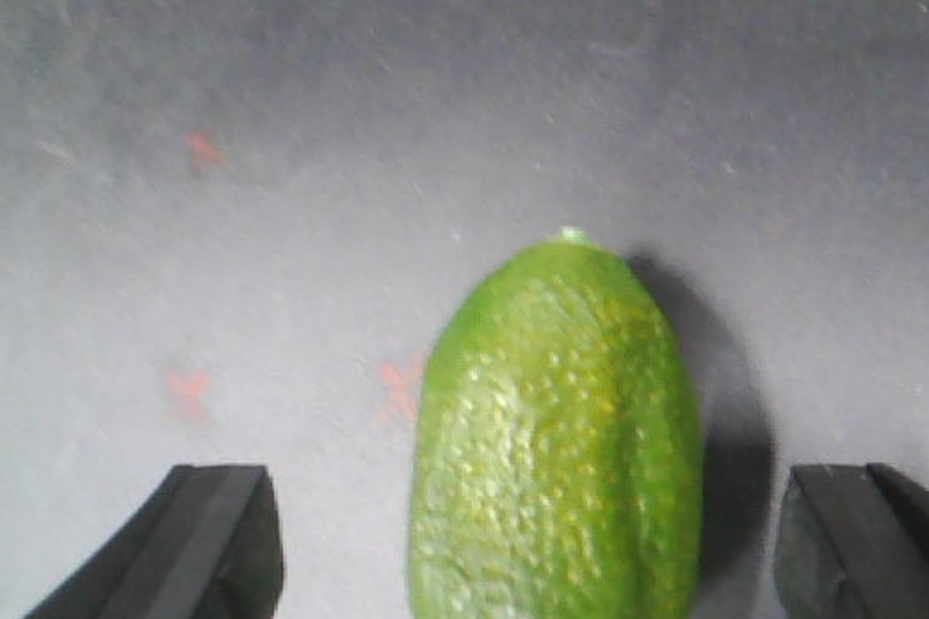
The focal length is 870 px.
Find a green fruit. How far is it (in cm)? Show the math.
Location: (554, 502)
Endpoints: (415, 471), (699, 490)
Apparent size = √((699 - 415)² + (490 - 471)²) = 285 px
True size ≈ 4.6 cm
Depth = focal length × true size / apparent size = 870 × 4.6 / 285 = 14.0 cm
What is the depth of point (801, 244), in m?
0.16
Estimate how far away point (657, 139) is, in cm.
17.5
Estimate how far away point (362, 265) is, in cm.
19.2
